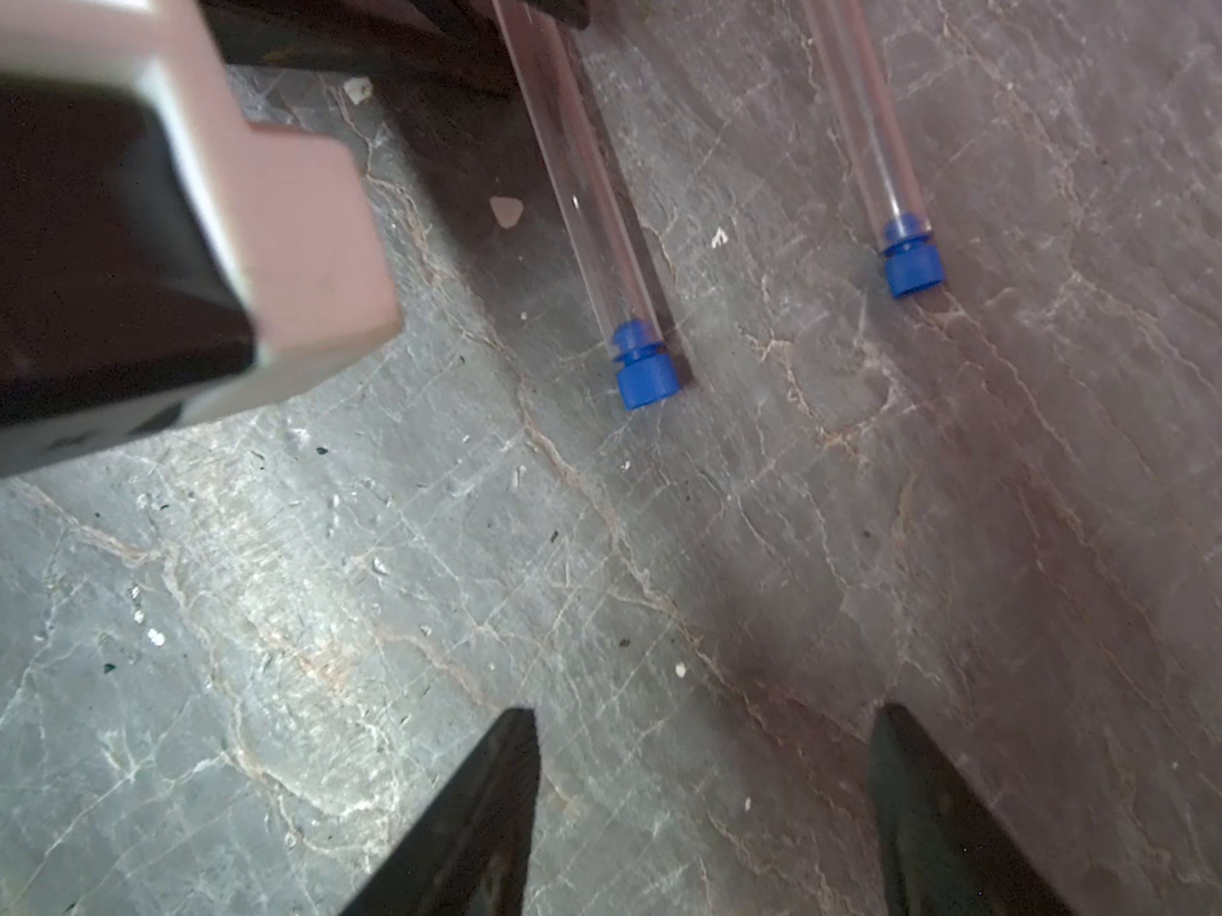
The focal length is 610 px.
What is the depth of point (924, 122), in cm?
19.7
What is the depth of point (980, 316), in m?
0.194
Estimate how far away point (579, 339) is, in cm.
17.1
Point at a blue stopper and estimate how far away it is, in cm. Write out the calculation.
Location: (914, 261)
Endpoints: (897, 218), (920, 290)
Apparent size = √((920 - 897)² + (290 - 218)²) = 76 px
Physical size ≈ 2.1 cm
Distance = focal length × physical size / apparent size = 610 × 2.1 / 76 = 16.9 cm
